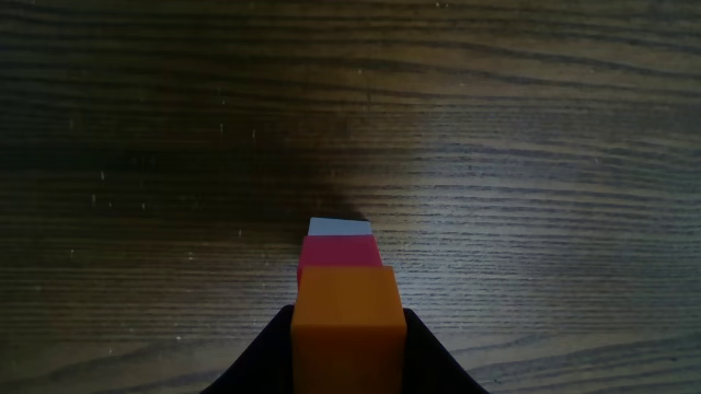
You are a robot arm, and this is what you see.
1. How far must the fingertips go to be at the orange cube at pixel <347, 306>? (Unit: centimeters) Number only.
1.8
